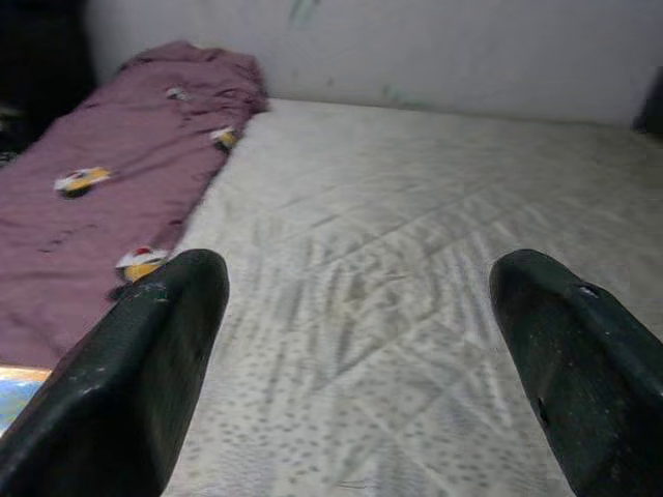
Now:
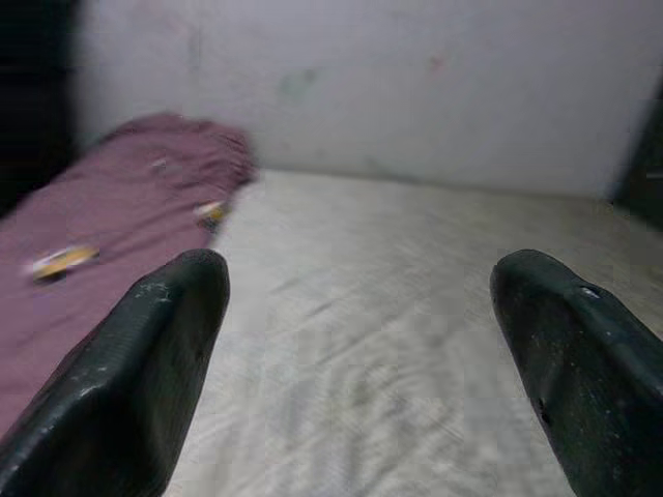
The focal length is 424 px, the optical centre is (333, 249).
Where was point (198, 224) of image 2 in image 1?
[212, 146]
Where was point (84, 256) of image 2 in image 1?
[104, 174]
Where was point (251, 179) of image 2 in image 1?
[261, 107]
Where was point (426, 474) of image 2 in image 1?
[409, 354]
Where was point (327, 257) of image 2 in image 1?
[334, 177]
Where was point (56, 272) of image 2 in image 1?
[81, 188]
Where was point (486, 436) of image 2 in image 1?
[469, 327]
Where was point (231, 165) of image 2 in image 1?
[242, 92]
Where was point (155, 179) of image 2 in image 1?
[169, 107]
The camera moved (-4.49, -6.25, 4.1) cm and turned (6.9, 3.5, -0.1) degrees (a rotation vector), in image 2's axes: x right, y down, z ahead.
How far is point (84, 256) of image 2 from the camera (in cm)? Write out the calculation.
In image 1: (104, 174)
Lens distortion: small
With the camera's turn undone = (104, 174) rotated by (-6.9, -3.5, 0.1) degrees = (73, 224)
Parallax in y = 224 - 256 = -32 px
Pixels from centre = 224 - 249 = -25 px
Depth = (focal length * move down - pixels from centre * move ahead) / parallax = (424 * (-6.25) - (-25) * 4.1) / (-32) = (-2650 - (-102.5)) / (-32) = -2547.5 / (-32) = 79.6 cm
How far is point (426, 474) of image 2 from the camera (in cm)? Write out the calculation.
In image 1: (409, 354)
Lens distortion: small
With the camera's turn undone = (409, 354) rotated by (-6.9, -3.5, 0.1) degrees = (385, 409)
Parallax in y = 409 - 474 = -65 px
Pixels from centre = 409 - 249 = 160 px
Depth = (focal length * move down - pixels from centre * move ahead) / parallax = (424 * (-6.25) - 160 * 4.1) / (-65) = (-2650 - 656) / (-65) = -3306 / (-65) = 50.9 cm
